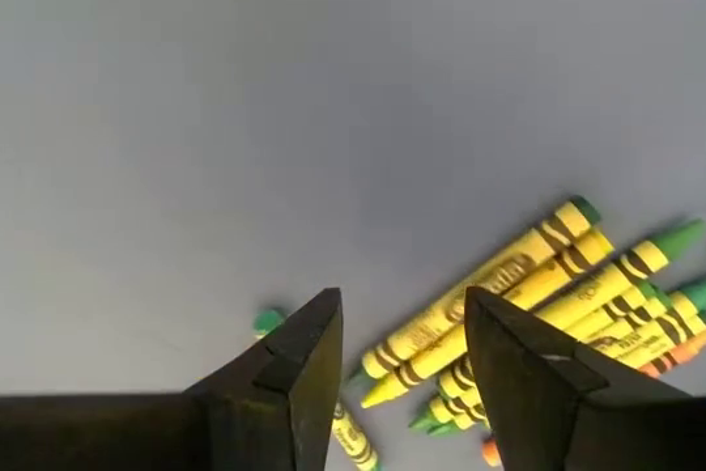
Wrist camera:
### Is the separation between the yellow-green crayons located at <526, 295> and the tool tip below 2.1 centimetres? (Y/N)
N.

